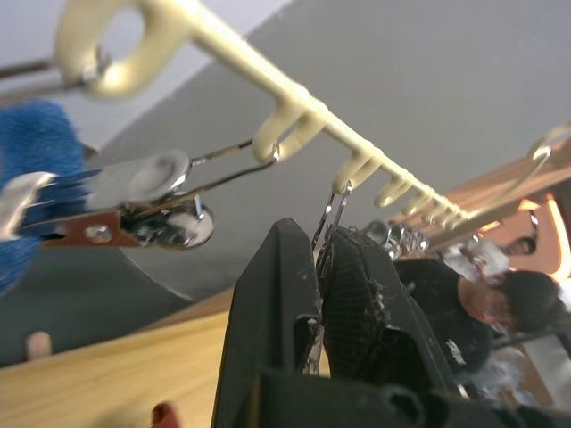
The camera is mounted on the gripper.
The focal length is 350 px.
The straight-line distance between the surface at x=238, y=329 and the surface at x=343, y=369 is 2.2 cm.
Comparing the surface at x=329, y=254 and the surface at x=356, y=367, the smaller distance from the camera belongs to the surface at x=356, y=367.
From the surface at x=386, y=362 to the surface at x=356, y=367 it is 0.6 cm.
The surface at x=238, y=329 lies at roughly 6.4 cm from the camera.
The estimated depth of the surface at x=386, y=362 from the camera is 6.3 cm.
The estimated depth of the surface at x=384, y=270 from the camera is 7.3 cm.
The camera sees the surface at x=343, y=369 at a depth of 6.7 cm.
